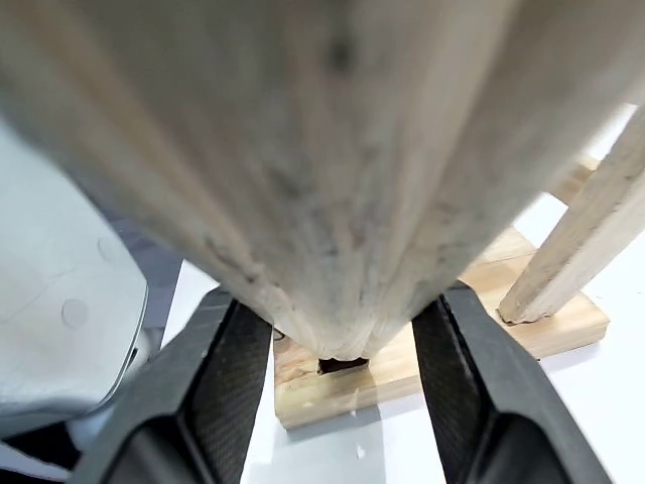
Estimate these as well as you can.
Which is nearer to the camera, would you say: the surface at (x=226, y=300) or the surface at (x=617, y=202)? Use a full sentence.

Checking the surface at (x=226, y=300) against the surface at (x=617, y=202), the one with less depth is the surface at (x=226, y=300).

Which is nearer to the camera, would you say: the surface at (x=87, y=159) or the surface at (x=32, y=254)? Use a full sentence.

Checking the surface at (x=87, y=159) against the surface at (x=32, y=254), the one with less depth is the surface at (x=87, y=159).

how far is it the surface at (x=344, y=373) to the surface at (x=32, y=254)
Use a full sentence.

The Euclidean distance from the surface at (x=344, y=373) to the surface at (x=32, y=254) measures 9 in.

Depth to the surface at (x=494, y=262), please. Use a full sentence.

In this image, the depth of the surface at (x=494, y=262) is roughly 9 in.

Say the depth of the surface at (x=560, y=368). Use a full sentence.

The surface at (x=560, y=368) has a depth from the camera of 8 in.

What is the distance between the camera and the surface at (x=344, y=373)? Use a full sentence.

Measured from the camera, the surface at (x=344, y=373) is 8 in away.

